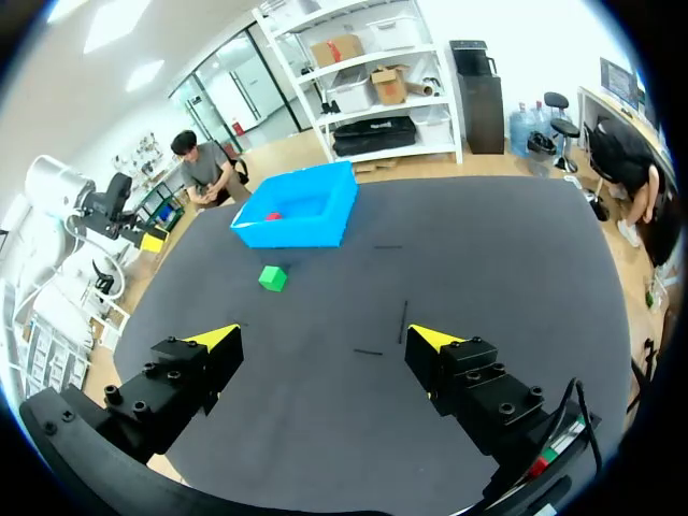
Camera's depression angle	47°
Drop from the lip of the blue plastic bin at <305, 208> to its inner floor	7 cm
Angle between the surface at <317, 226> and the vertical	3°
